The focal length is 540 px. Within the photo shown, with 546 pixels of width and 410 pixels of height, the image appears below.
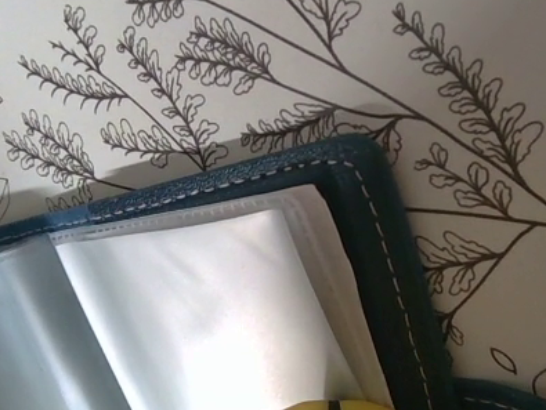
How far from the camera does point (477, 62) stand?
64 millimetres

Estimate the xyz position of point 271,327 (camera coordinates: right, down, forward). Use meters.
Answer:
(0.000, 0.022, 0.096)

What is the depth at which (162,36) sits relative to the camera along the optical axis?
0.09 m

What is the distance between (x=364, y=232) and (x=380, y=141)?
1.4 cm

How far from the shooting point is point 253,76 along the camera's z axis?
8.2 cm

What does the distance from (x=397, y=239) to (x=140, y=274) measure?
5.7 centimetres

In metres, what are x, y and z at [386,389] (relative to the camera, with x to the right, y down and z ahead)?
(0.019, 0.031, 0.087)

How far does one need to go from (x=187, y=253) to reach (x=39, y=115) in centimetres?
4.1

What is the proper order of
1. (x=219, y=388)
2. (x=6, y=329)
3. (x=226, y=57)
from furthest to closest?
(x=6, y=329), (x=219, y=388), (x=226, y=57)

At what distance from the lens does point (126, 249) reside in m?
0.11

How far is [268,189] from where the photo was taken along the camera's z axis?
88 mm

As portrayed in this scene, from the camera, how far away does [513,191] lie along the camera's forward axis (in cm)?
6.7

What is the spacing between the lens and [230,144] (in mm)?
89

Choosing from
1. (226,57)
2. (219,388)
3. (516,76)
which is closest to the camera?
(516,76)

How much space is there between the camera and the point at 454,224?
7.3 centimetres

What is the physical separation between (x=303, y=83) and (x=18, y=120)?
6.7 centimetres

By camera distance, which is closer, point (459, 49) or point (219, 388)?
point (459, 49)

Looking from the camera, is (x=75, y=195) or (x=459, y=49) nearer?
(x=459, y=49)

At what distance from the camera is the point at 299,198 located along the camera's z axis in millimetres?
83

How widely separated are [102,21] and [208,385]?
7.2 centimetres

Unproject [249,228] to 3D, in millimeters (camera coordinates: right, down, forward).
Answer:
(-4, 4, 91)

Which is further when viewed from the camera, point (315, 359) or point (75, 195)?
point (75, 195)
